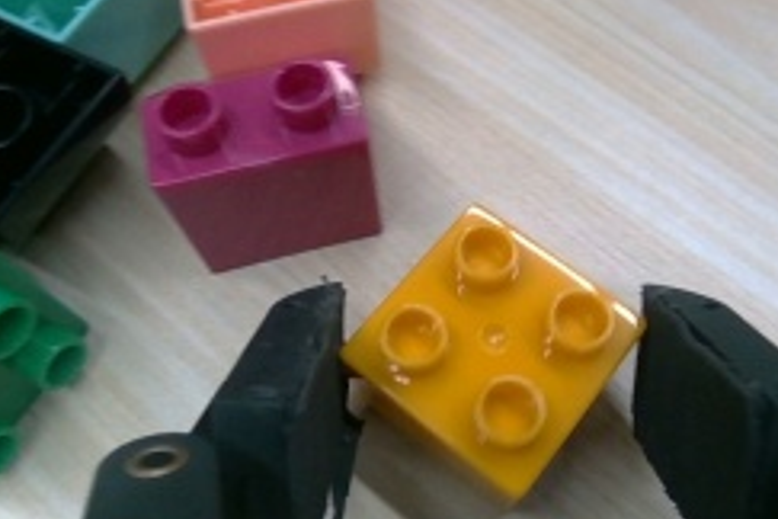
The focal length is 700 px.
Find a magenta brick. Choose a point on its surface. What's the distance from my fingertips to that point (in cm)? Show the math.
Where the fingertips would meet: pixel (486, 332), depth ≈ 11.2 cm
Magenta brick: pixel (254, 139), depth ≈ 10.0 cm
Ahead = object depth - fingertip depth = 10.0 - 11.2 = -1.2 cm
Right of the fingertips ≈ -3.4 cm
Down from the fingertips ≈ -2.8 cm
Straight-line distance = √(ahead² + right² + down²) = √((-1.2)² + (-3.4)² + (-2.8)²) = 4.6 cm
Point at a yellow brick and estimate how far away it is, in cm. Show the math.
Pixel: (491, 347)
Edges: (399, 286), (580, 414)
Size in pixels = √((580 - 399)² + (414 - 286)²) = 222 px
Physical size ≈ 2.7 cm
Depth = focal length · physical size / size in pixels = 700 · 2.7 / 222 = 8.5 cm
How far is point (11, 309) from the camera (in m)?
0.10
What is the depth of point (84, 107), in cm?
10.8
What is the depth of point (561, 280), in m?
0.09
